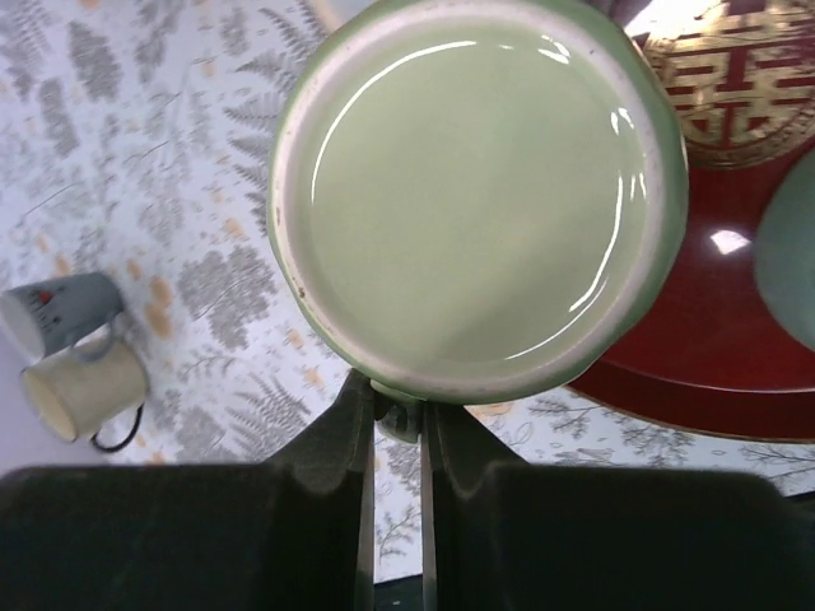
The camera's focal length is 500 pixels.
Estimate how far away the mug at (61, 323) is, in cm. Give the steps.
Actual span ≈ 6.8 cm
Opposite edges: (61, 278), (61, 349)
Apparent span = 349 - 278 = 71 px
Depth = focal length * actual span / apparent span = 500 * 6.8 / 71 = 47.9 cm
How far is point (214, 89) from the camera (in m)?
0.332
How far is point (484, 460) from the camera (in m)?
0.079
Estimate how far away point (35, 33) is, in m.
0.407
